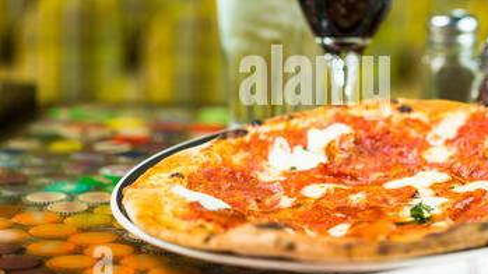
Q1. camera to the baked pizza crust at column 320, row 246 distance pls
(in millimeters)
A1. ~703 mm

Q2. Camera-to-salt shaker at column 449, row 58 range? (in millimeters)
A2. ~1127 mm

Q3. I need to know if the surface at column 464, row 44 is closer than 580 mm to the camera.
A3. No

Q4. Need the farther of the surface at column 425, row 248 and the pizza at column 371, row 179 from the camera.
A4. The pizza at column 371, row 179

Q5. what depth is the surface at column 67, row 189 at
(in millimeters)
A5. ~918 mm

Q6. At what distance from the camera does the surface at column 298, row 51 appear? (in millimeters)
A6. ~1147 mm

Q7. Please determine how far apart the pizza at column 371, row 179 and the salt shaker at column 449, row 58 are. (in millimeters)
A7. ~273 mm

